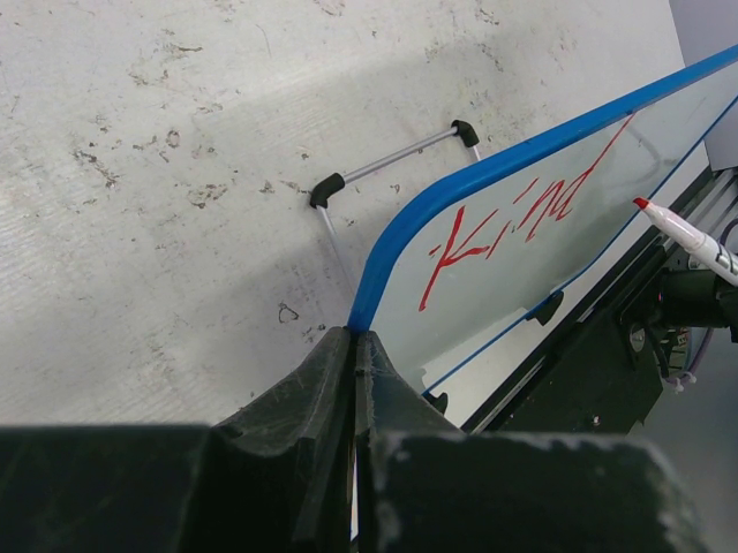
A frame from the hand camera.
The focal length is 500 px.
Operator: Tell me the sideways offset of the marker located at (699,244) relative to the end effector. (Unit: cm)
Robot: Right by 13.8 centimeters.
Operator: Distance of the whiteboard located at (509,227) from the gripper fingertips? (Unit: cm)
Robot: Approximately 6.6 centimeters.
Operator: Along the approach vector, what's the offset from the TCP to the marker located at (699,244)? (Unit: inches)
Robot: Approximately 2.4 inches.
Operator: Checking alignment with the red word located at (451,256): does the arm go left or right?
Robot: Right.
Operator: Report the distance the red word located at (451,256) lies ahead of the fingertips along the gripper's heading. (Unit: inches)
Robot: Approximately 0.8 inches.
